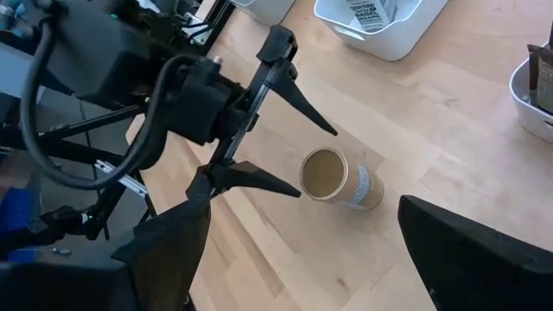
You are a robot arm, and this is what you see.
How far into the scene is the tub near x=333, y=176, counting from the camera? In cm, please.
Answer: 29.2 cm
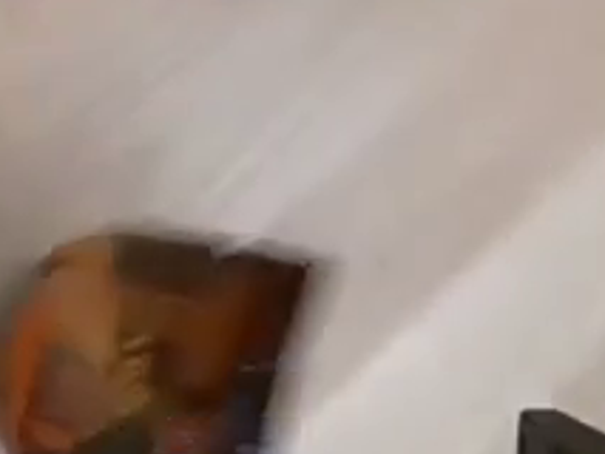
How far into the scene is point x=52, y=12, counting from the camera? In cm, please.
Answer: 22.8 cm
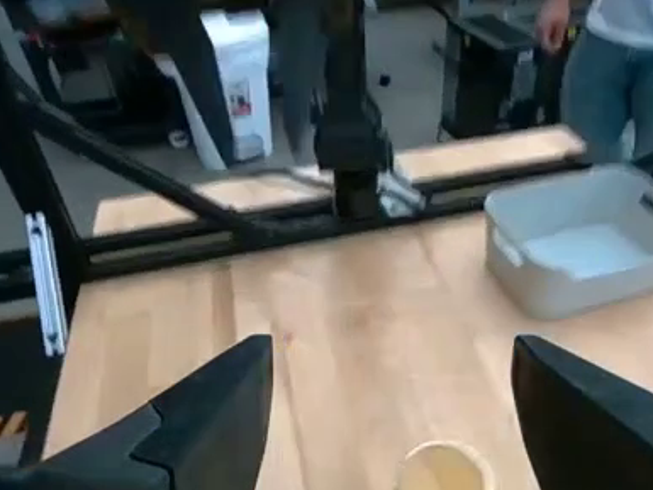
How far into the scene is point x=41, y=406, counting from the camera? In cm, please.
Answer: 53.6 cm
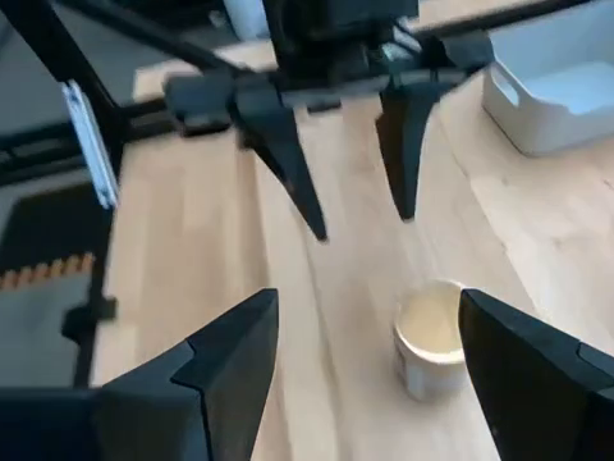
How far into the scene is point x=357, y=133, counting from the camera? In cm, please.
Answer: 53.0 cm
